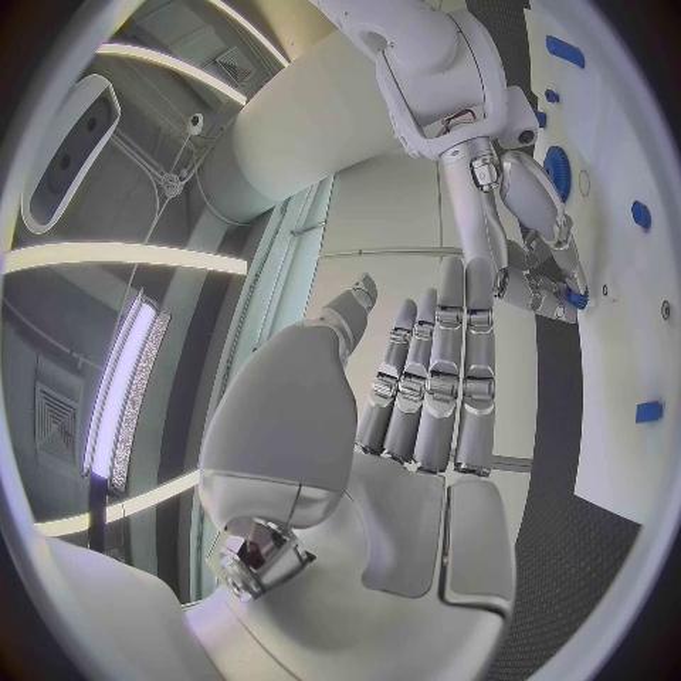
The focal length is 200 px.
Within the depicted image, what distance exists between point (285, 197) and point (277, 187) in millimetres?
152

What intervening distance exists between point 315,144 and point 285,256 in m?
1.181

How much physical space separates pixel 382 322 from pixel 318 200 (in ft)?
5.568

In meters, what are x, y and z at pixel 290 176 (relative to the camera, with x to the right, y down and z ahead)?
(-0.417, -1.055, 1.269)

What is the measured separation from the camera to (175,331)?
60.63 inches

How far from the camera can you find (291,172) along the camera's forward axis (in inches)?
48.75

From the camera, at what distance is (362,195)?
4.396 feet

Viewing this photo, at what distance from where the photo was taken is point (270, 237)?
1.870m

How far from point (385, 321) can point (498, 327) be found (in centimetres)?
61.9

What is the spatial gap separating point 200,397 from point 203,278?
101.9cm

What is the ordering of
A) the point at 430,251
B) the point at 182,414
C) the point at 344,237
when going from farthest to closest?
1. the point at 182,414
2. the point at 344,237
3. the point at 430,251

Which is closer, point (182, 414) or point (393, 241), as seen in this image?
point (393, 241)

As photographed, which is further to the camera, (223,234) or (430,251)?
(223,234)

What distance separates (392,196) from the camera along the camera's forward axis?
3.970 feet

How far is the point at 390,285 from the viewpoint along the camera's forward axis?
3.624 ft

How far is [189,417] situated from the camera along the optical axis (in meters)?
1.715

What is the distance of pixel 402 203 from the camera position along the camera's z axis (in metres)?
1.161

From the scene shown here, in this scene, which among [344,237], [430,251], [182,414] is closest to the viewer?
[430,251]

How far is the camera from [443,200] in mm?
1025

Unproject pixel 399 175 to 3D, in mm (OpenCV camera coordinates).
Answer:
(425, -1027, 1216)

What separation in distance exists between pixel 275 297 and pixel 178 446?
1.832 meters

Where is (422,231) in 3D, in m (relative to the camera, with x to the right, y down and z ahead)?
(0.488, -0.558, 1.062)

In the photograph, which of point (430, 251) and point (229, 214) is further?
point (229, 214)
